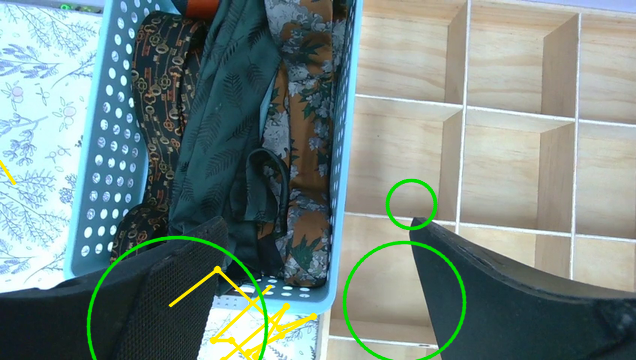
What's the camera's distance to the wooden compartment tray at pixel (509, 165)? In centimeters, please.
34.7 centimeters.
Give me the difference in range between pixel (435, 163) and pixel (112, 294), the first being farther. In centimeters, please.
27.5 centimeters.
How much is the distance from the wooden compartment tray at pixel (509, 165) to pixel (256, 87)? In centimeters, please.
27.7 centimeters.
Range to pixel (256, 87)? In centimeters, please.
30.0 centimeters.
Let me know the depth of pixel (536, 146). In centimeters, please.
34.9 centimeters.
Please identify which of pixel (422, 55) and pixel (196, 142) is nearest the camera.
Pixel (196, 142).
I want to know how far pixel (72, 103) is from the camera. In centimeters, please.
33.7 centimeters.
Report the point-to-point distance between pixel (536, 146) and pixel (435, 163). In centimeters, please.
11.5 centimeters.
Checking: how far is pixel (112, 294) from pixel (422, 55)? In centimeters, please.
36.2 centimeters.
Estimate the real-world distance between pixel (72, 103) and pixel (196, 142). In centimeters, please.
16.3 centimeters.
